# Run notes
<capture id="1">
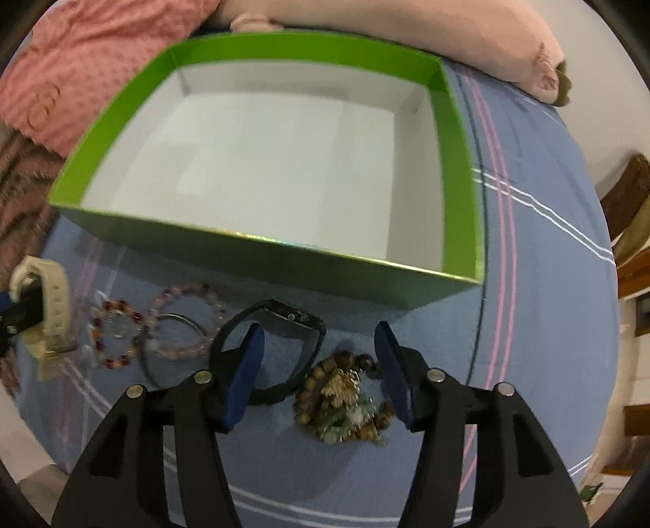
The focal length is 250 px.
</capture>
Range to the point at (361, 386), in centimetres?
14 cm
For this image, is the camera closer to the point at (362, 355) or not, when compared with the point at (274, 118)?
yes
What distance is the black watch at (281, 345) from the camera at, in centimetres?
15 cm
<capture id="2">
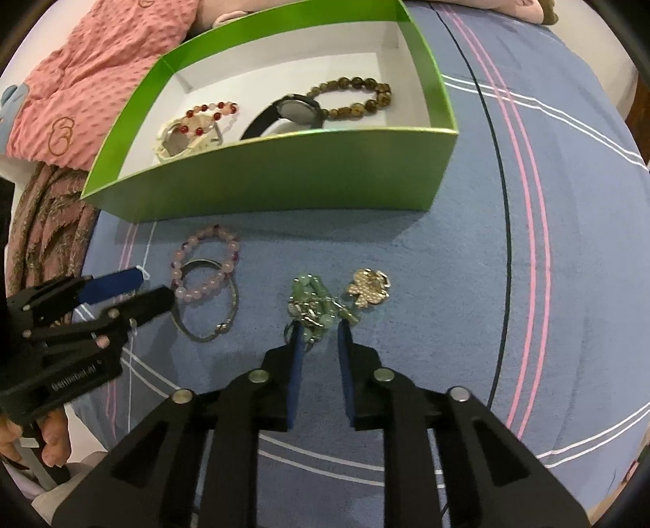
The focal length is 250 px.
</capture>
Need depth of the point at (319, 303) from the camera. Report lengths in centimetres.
14 cm
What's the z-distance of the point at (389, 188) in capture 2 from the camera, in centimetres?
12 cm
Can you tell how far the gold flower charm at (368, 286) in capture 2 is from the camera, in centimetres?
13 cm
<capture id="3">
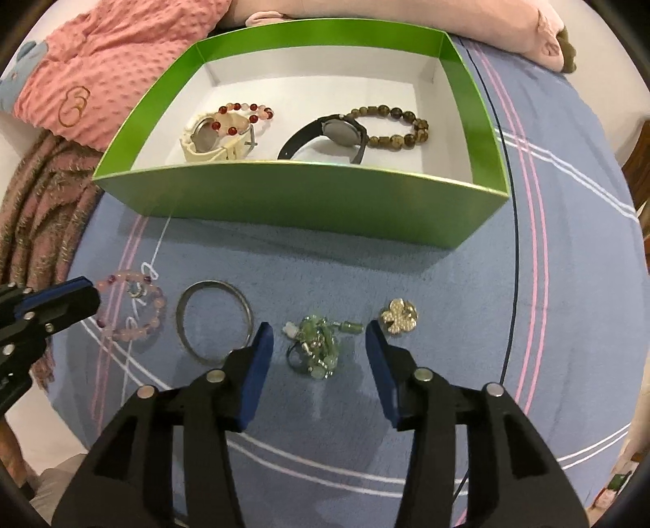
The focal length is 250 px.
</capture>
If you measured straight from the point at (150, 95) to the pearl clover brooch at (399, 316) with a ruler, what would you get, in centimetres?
28 cm
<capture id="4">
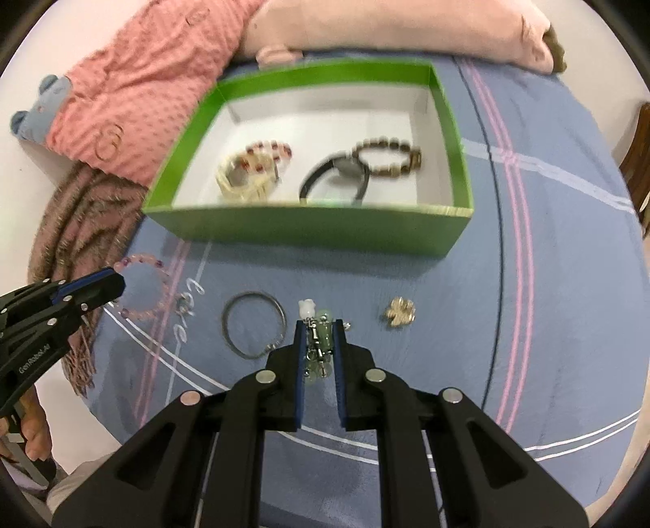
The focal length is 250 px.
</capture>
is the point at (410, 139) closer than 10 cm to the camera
no
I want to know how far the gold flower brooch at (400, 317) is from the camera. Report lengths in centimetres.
17 cm
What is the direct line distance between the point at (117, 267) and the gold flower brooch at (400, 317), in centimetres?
22 cm
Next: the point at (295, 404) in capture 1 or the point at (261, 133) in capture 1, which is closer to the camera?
the point at (295, 404) in capture 1
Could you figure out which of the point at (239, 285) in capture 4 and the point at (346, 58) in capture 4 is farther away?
the point at (346, 58) in capture 4
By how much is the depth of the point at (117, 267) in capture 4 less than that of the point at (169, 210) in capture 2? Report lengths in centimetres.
3 cm
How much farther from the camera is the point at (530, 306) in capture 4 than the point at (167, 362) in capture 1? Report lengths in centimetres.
2 cm
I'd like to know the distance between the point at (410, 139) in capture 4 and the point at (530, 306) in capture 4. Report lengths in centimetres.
21 cm
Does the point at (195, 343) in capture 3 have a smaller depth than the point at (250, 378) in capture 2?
no
